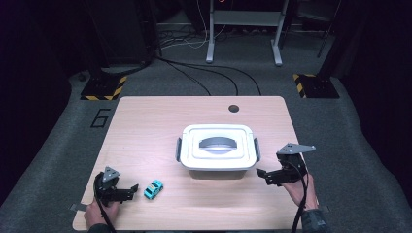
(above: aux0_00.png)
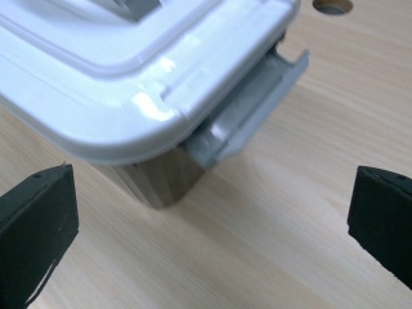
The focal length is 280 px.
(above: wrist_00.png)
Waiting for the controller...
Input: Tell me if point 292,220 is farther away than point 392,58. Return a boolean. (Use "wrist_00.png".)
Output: false
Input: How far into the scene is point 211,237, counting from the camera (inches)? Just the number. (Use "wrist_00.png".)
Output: 8.5
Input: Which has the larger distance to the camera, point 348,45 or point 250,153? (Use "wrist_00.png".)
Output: point 348,45
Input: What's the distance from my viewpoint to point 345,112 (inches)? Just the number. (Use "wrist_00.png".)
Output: 10.7
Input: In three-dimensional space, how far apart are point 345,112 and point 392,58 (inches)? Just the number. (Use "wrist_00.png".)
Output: 3.9
